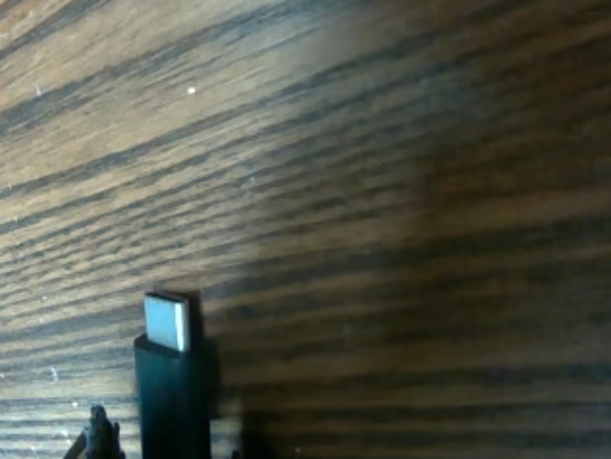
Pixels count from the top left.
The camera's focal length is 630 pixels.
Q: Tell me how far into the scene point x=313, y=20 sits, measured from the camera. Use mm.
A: 68 mm
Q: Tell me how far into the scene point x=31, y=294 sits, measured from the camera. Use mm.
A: 102 mm
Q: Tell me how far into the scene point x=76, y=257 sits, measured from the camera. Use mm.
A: 95 mm
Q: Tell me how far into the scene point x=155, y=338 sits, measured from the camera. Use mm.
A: 90 mm
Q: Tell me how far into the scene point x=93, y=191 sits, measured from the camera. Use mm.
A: 88 mm
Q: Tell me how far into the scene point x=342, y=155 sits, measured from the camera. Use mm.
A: 73 mm
